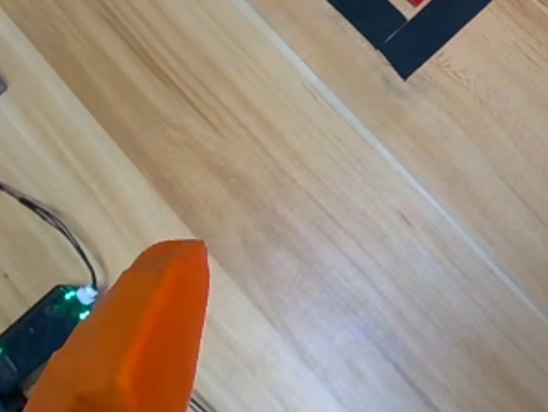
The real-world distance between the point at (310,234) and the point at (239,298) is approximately 0.043 m.
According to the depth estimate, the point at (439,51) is 0.318 m from the camera.
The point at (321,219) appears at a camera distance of 0.324 m.
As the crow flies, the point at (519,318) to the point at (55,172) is 0.230 m.
